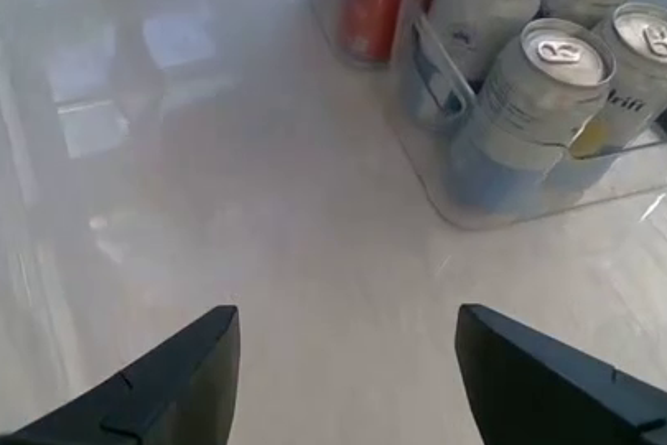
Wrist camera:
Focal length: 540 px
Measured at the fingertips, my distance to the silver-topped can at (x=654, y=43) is twelve inches.
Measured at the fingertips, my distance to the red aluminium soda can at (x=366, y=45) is fifteen inches.
